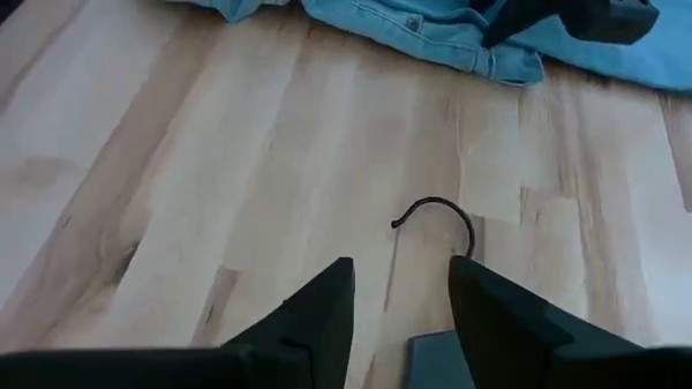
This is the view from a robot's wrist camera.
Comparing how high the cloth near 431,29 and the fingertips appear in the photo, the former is higher.
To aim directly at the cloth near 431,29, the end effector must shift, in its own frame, up.
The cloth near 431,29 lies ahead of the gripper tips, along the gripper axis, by 20.7 centimeters.
